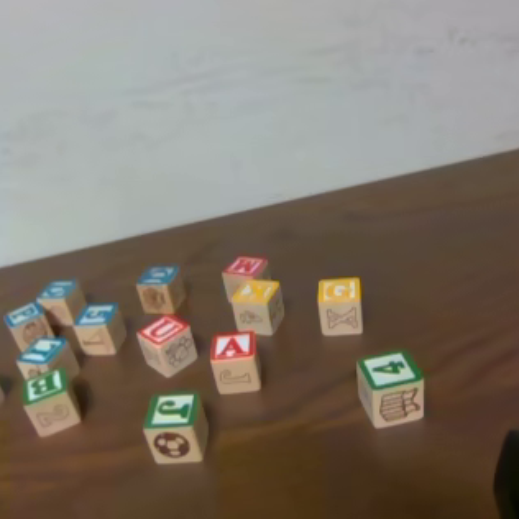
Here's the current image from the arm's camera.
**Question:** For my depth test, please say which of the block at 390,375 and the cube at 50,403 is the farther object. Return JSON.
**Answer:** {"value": "cube"}

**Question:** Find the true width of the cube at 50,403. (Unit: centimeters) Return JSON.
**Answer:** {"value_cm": 3}

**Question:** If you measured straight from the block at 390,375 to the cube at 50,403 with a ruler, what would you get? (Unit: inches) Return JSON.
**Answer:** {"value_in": 9}

